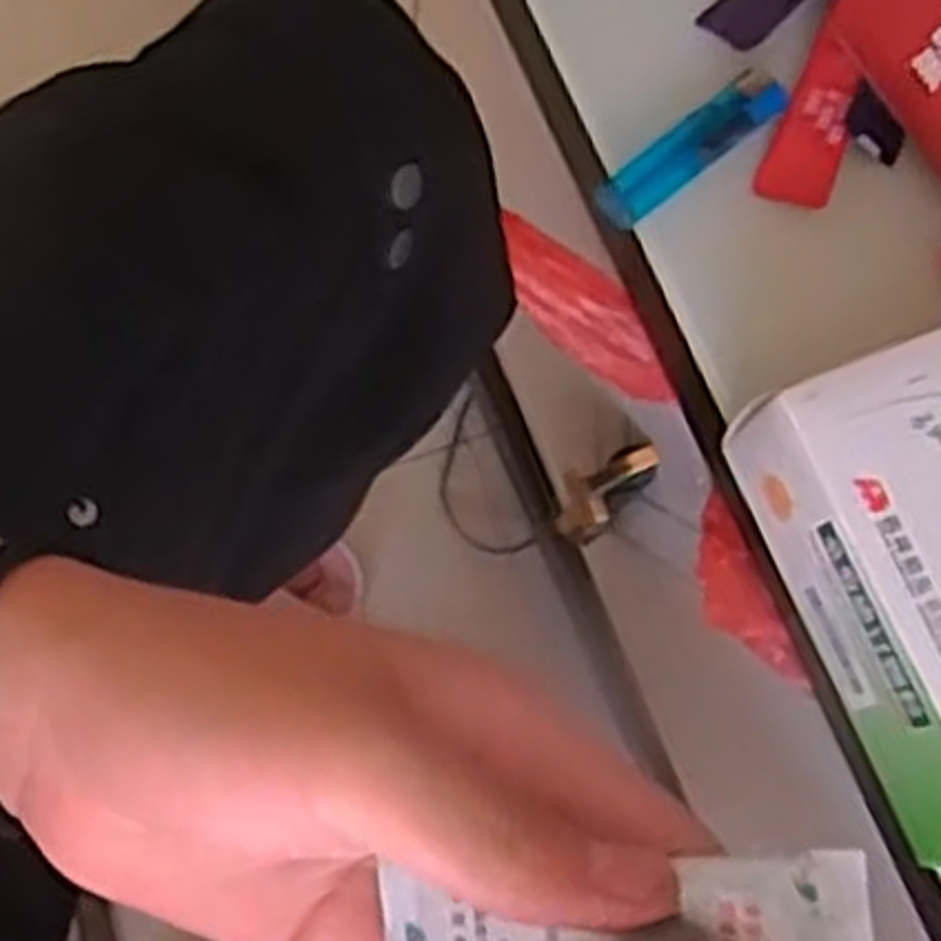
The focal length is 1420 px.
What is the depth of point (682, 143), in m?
0.510
